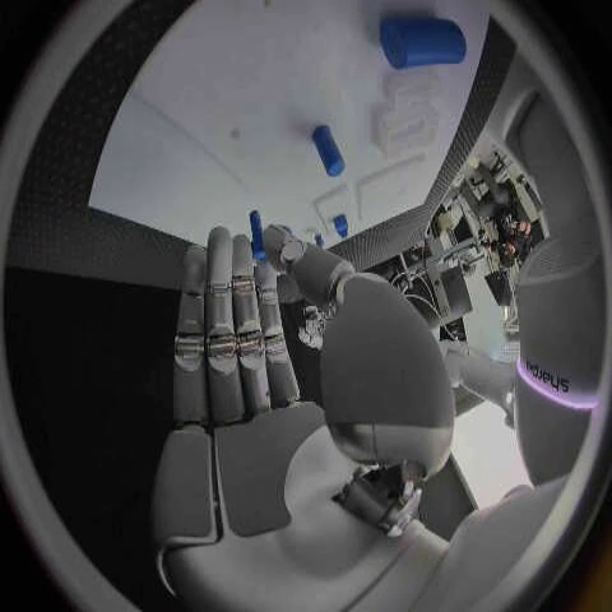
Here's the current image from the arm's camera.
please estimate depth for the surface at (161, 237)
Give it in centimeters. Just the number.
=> 16.6
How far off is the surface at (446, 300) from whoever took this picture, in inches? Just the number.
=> 37.9
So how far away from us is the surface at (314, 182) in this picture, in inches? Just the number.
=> 7.6
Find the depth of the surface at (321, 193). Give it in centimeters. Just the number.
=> 21.3
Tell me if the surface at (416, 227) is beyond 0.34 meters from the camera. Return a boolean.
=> True
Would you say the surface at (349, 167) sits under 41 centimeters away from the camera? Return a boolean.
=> True
